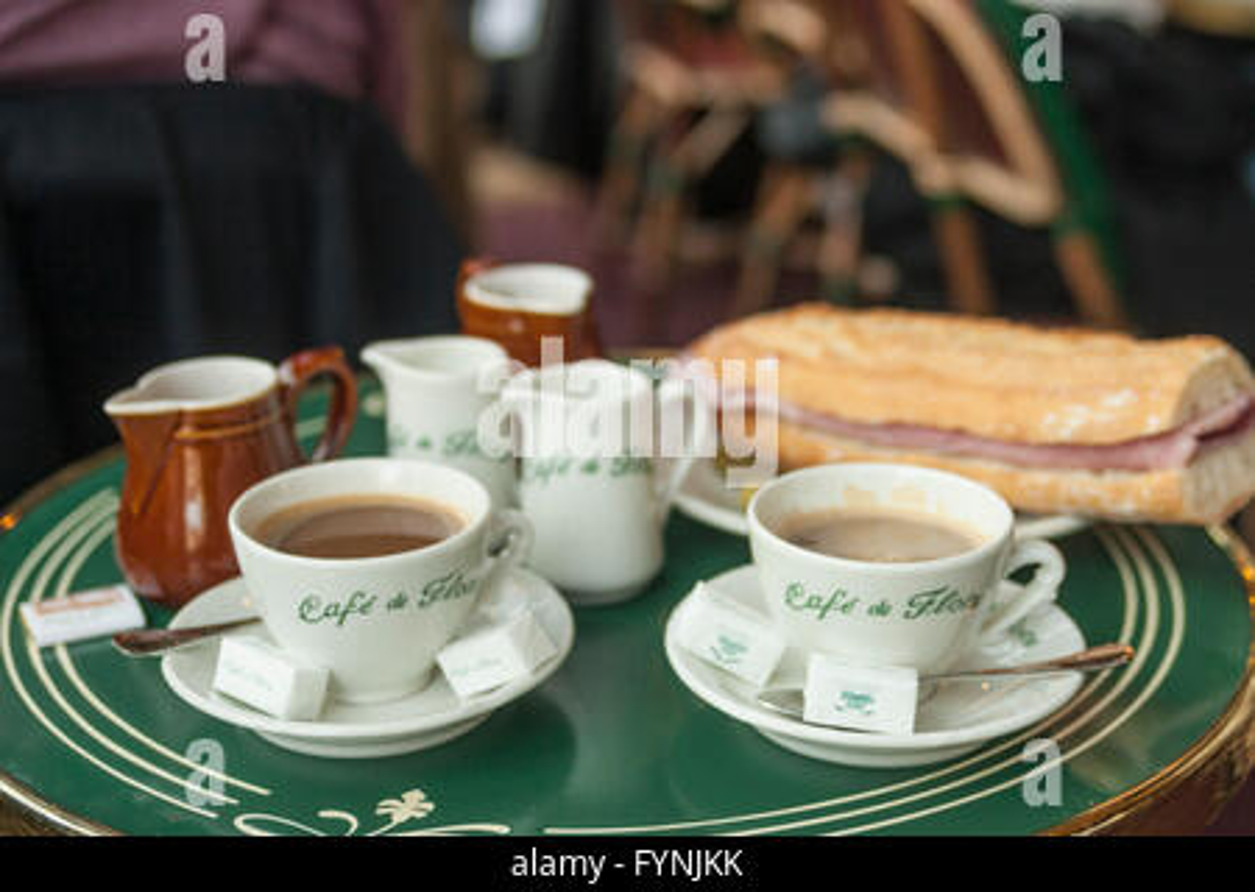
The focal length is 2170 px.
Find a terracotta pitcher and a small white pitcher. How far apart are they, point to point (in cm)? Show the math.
Terracotta pitcher: at (210, 458), depth ≈ 83.9 cm
Small white pitcher: at (601, 472), depth ≈ 84.1 cm
Gap in the image plane ≈ 15.1 cm
Depth gap = 84.1 - 83.9 = 0.2 cm
Straight-line distance = sqrt(gap in the image plane^2 + depth gap^2) = sqrt(15.1^2 + 0.2^2) = 15.1 cm
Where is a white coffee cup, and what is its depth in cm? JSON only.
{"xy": [896, 589], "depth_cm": 73.4}
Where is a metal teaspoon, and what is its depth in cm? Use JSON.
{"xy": [1044, 667], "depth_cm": 76.4}
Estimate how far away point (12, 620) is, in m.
0.85
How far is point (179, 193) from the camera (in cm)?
112.3
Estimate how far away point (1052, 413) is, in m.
0.90
